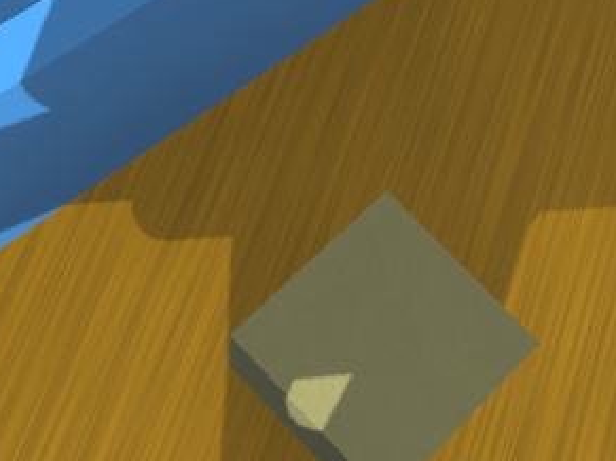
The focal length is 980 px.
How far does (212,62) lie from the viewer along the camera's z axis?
126mm

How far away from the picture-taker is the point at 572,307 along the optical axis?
0.446 feet

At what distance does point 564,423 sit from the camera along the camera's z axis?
0.432ft

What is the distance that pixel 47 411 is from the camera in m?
0.127

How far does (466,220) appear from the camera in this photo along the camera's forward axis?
0.454ft

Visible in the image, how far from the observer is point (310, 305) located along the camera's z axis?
0.108 m

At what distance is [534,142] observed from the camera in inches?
5.61
